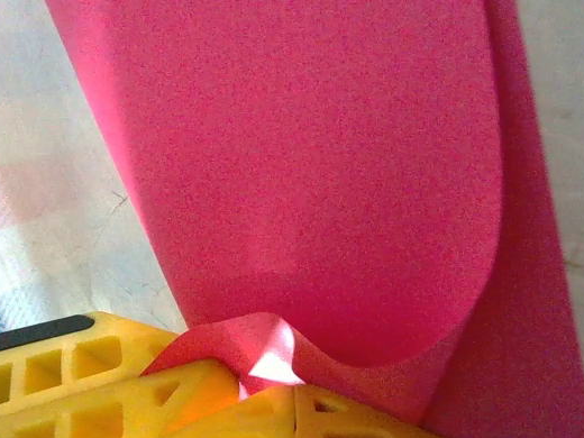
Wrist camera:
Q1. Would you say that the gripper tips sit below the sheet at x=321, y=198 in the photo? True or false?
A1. True

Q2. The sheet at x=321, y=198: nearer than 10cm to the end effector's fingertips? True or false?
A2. True

